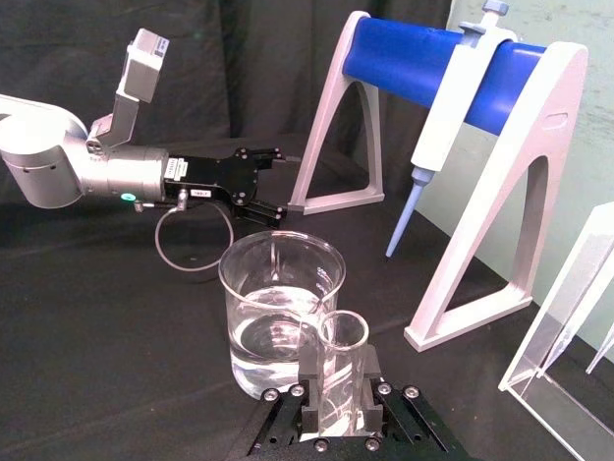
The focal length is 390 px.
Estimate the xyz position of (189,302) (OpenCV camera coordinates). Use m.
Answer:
(-0.128, 0.078, 0.419)

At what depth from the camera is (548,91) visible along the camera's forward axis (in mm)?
272

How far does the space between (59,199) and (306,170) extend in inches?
12.04

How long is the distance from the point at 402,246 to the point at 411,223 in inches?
2.68

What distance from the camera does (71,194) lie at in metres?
0.401

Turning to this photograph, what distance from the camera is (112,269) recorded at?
1.488ft

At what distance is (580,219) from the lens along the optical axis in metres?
0.682

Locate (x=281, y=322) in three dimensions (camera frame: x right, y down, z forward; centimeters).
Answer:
(-1.7, 6.3, 26.2)

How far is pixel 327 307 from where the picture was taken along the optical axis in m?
0.271

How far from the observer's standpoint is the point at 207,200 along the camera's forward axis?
42.0 centimetres

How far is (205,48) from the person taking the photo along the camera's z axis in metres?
0.741

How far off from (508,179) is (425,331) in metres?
0.161

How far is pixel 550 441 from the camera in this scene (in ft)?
1.024

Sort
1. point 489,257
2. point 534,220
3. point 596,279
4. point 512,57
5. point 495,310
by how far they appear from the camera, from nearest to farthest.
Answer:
point 596,279 < point 512,57 < point 534,220 < point 495,310 < point 489,257

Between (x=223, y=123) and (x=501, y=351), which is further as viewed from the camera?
(x=223, y=123)

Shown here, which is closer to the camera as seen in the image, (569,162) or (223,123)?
(569,162)

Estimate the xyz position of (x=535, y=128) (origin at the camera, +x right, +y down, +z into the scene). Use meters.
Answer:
(0.170, -0.076, 0.285)

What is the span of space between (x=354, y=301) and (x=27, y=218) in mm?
458

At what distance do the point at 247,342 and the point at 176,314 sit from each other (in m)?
0.147

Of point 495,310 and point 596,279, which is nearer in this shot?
point 596,279

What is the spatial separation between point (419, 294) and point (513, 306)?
0.101 m

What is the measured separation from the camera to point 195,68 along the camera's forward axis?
0.754 m

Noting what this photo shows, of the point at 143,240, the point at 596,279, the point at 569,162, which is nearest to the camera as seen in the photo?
the point at 596,279
